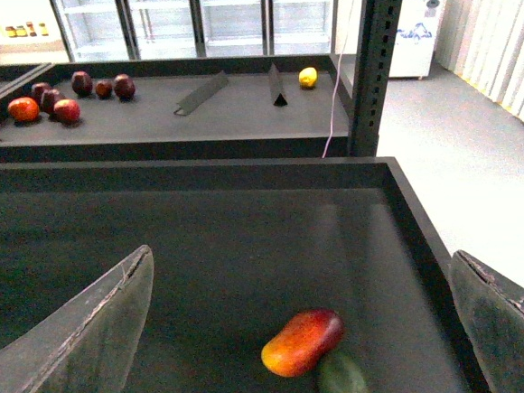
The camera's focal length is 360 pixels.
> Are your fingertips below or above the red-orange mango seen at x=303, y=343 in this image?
above
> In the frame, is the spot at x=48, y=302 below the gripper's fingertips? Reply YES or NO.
YES
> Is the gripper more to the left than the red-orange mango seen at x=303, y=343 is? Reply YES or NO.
YES
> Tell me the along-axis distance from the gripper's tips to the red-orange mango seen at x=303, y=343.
~221 mm
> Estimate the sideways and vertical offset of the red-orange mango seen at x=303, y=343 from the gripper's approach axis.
32 mm right, then 346 mm down
